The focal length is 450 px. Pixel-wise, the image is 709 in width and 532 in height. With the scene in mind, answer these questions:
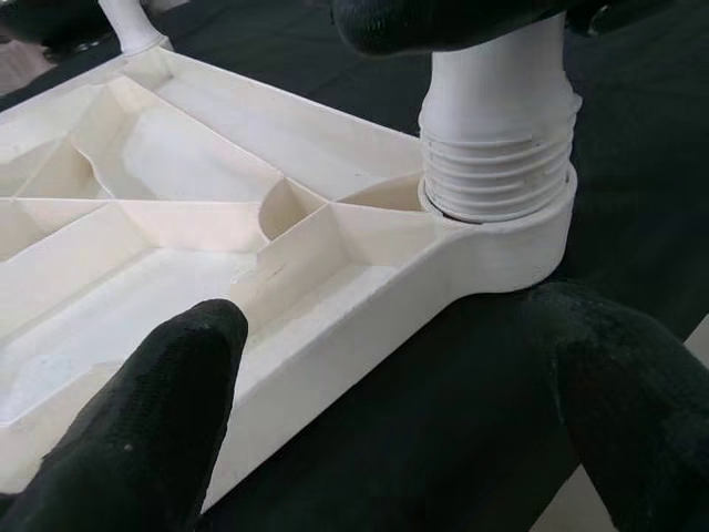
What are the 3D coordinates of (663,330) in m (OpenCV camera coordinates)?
(0.049, 0.010, 0.072)

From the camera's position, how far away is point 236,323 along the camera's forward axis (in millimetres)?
91

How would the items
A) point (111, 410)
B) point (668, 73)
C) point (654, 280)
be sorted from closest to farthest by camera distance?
point (111, 410) < point (654, 280) < point (668, 73)

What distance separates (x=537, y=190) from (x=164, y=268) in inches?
7.24

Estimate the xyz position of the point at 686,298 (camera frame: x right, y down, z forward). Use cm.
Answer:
(12.4, 1.2, 16.9)

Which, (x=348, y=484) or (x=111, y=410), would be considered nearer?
(x=111, y=410)

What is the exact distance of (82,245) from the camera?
0.760ft

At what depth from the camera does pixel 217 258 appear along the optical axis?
0.757 ft

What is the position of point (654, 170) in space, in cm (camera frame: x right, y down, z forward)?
(14.7, -4.8, 22.1)

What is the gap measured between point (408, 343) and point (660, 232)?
0.12 metres

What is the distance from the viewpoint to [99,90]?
1.225ft

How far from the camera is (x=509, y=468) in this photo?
0.14 m

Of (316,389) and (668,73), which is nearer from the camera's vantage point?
(316,389)

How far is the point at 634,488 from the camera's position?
0.214 feet

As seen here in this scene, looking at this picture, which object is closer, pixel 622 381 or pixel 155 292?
pixel 622 381

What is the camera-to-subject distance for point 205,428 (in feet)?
0.24

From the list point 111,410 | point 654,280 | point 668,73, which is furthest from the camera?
point 668,73

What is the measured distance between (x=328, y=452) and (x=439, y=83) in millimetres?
129

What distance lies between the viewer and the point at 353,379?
0.544ft

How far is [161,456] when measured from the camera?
61 millimetres

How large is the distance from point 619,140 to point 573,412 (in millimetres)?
220

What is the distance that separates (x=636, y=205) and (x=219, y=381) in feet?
0.67

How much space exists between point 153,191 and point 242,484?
20.9 cm
